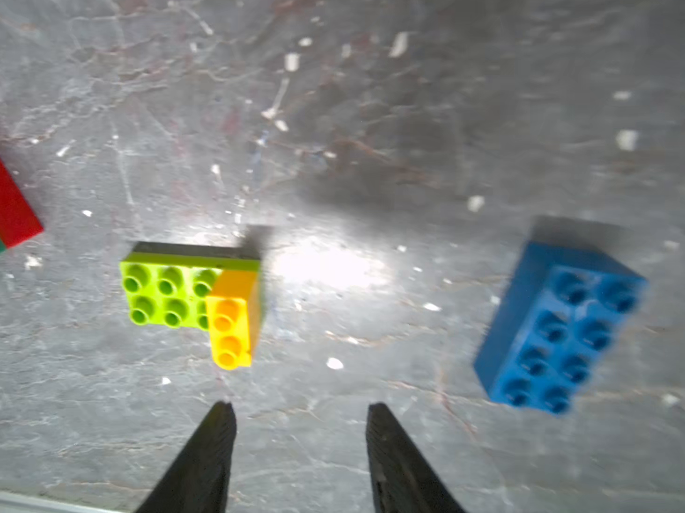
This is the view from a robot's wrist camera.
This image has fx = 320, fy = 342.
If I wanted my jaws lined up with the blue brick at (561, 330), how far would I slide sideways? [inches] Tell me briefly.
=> 3.8 inches to the right, approximately.
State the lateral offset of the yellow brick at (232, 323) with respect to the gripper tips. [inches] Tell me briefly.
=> My estimate is 1.1 inches to the left.
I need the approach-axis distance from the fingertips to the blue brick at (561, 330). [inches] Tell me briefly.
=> 1.1 inches forward.
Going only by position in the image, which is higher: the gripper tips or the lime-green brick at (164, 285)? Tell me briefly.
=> In the image, the lime-green brick at (164, 285) appears higher than the gripper tips.
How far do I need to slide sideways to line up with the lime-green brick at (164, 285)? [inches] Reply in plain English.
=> 2.6 inches to the left to line up with the lime-green brick at (164, 285).
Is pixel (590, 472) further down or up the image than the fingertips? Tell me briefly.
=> Pixel (590, 472) is further down in the image.
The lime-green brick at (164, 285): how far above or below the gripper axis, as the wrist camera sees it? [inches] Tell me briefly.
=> Jog 0.2 inches up.
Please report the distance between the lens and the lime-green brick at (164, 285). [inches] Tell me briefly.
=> About 5.6 inches.
